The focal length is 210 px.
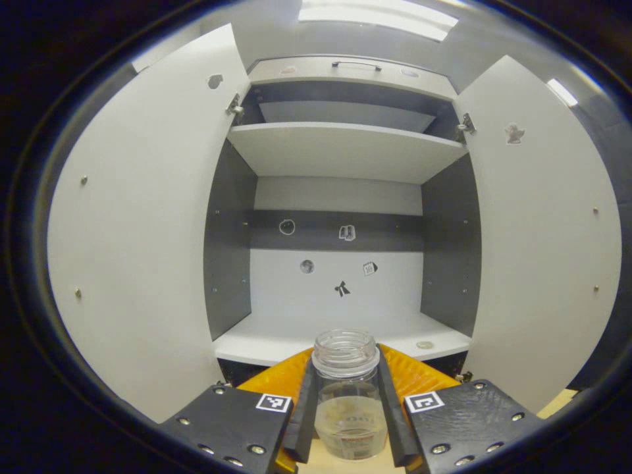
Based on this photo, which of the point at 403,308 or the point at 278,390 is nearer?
the point at 278,390

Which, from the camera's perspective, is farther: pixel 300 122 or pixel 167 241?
pixel 300 122

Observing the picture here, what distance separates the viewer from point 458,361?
0.289m

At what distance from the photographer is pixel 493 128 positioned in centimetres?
22.5

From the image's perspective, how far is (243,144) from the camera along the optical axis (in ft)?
1.333

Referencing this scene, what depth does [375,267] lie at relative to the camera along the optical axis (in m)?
0.570

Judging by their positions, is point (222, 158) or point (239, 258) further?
point (239, 258)

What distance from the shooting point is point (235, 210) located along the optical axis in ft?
1.516

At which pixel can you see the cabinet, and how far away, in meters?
(341,151), 0.440 meters

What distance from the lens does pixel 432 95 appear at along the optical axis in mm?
340

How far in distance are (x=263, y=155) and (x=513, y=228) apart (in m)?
0.535

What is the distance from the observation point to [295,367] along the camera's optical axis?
4.43 inches

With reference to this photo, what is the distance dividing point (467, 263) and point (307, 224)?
0.417 metres

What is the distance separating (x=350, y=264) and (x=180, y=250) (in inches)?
17.22

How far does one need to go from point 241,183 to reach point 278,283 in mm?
317

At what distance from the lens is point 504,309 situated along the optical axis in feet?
0.693

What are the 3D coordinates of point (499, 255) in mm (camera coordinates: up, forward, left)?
(-34, 245, -295)

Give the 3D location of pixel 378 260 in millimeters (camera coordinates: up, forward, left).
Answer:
(-75, 571, -174)
